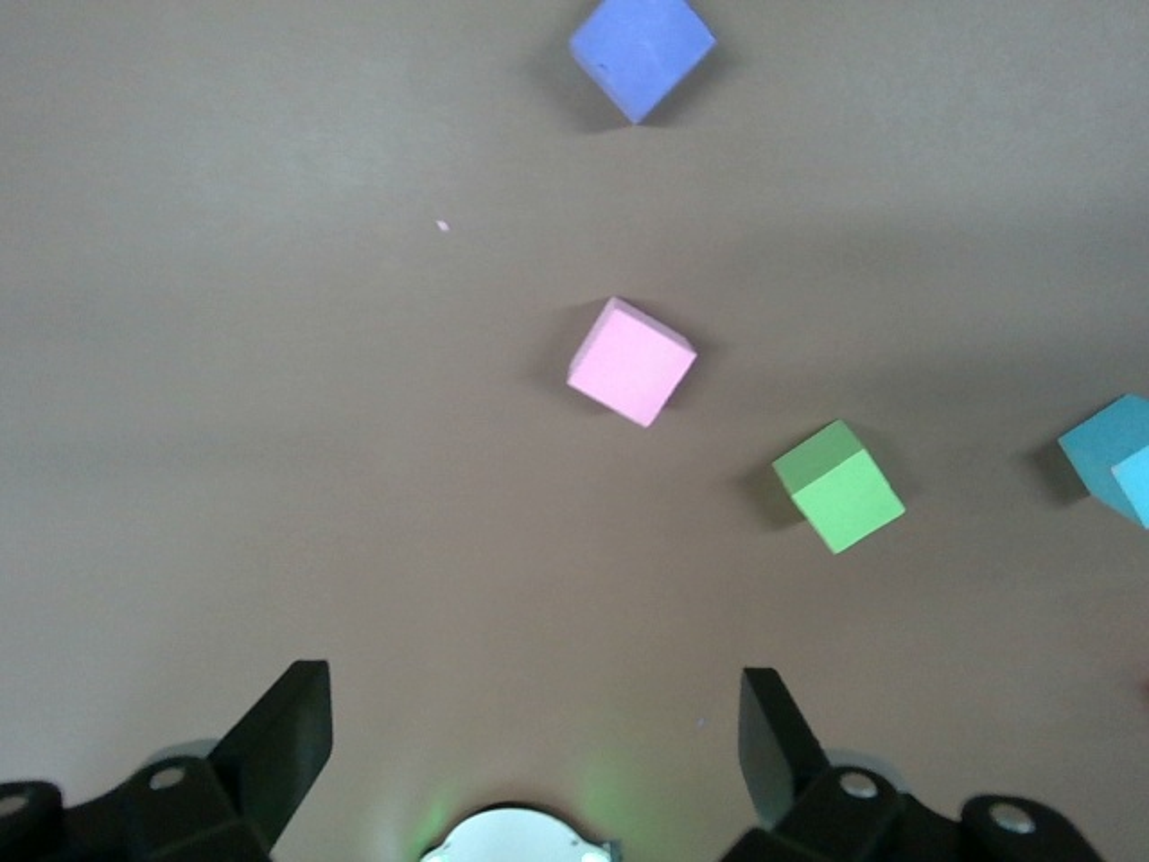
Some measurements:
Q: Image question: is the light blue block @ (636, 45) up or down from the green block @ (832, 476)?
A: up
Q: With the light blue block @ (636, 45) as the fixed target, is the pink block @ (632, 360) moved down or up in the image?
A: up
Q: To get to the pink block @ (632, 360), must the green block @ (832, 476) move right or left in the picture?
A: left
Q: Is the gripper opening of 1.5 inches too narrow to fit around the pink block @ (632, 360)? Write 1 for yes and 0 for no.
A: 1
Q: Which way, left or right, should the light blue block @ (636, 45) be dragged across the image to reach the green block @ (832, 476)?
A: right
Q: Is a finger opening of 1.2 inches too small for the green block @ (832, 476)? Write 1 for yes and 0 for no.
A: 1
